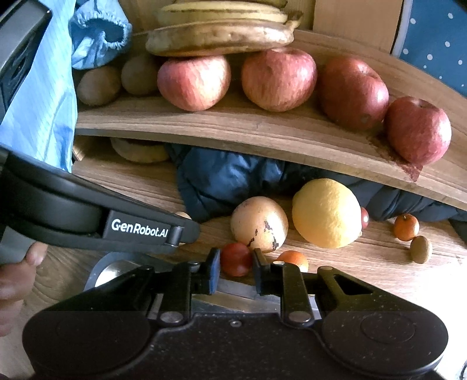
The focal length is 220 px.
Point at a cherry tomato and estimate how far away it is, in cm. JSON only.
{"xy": [235, 256], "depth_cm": 13.9}
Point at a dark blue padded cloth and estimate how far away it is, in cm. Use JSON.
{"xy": [214, 181], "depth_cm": 18.7}
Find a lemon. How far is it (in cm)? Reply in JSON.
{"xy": [326, 211], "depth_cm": 15.4}
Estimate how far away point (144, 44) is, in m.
0.183
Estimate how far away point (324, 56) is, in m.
0.168
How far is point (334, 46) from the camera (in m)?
0.157
